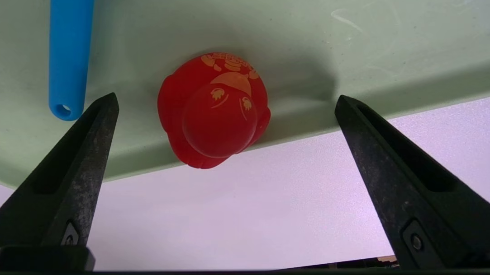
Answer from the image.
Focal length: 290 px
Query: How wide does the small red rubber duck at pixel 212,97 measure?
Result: Looks like 0.043 m.
